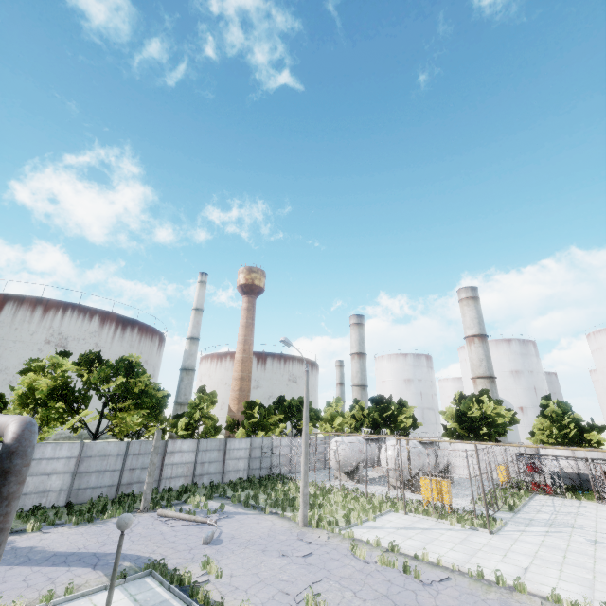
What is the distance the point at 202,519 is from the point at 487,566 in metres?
13.9

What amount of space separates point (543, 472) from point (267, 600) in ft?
99.7

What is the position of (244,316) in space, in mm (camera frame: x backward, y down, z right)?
(-75875, 3438, -14582)

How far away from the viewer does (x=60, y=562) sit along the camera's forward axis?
39.2ft

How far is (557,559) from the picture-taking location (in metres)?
13.6

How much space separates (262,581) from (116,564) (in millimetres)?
7088

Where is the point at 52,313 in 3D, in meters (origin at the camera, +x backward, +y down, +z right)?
(-70.88, 2.55, -58.58)

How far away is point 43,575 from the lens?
11.0m

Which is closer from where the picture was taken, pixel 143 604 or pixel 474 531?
pixel 143 604

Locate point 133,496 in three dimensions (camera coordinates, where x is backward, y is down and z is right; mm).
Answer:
(-21344, 13640, -11906)

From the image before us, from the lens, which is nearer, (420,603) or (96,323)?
(420,603)

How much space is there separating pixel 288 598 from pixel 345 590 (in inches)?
81.1

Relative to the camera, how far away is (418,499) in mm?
21703

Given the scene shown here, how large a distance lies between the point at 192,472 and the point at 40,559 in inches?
550

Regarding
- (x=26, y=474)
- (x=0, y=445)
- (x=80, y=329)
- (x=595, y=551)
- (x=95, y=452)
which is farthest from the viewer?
(x=80, y=329)

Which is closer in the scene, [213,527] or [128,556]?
[128,556]

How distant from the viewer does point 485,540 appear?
15578 mm

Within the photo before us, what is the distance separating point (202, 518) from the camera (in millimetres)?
16812

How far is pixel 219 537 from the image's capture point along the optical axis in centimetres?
1497

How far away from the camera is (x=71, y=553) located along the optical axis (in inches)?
503

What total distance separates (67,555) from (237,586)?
25.5ft

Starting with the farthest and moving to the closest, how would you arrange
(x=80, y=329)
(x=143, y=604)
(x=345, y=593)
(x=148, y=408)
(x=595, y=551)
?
(x=80, y=329), (x=148, y=408), (x=595, y=551), (x=345, y=593), (x=143, y=604)

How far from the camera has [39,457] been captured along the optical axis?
743 inches
